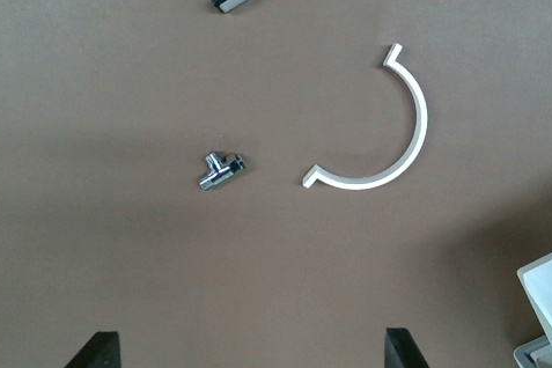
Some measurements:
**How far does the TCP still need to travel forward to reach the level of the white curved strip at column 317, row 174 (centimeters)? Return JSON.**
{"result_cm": 36.9}

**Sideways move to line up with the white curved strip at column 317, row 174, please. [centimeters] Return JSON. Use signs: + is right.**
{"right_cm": 5.0}

